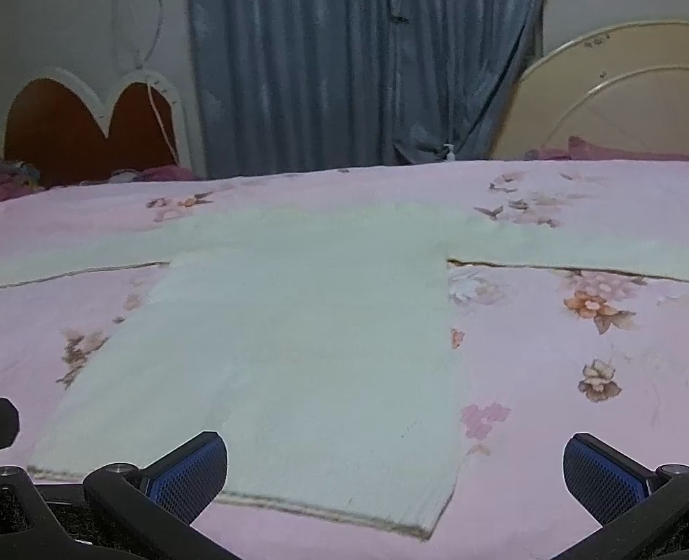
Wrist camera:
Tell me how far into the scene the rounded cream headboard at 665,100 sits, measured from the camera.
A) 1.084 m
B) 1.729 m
B
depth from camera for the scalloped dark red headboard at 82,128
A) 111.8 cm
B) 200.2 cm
B
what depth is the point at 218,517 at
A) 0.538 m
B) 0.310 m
B
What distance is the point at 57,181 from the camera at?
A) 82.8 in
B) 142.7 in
A
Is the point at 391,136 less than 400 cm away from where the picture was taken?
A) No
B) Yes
B
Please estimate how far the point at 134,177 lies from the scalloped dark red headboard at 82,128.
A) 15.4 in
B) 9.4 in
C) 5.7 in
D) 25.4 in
A
